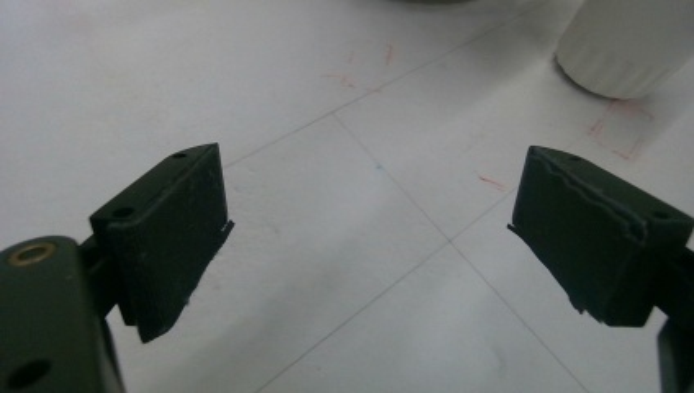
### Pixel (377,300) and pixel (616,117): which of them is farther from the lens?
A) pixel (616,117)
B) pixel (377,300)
A

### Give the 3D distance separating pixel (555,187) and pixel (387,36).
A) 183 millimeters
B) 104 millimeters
A

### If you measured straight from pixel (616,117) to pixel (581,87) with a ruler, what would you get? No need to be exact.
27 millimeters

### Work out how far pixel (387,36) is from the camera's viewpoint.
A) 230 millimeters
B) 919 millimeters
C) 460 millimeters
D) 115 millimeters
A

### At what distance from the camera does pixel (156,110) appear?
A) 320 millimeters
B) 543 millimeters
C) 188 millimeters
C

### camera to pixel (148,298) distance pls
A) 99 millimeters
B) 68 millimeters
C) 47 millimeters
B

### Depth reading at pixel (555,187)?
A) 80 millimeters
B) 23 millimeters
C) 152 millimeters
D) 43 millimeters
A

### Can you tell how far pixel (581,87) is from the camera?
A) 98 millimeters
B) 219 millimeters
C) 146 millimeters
B

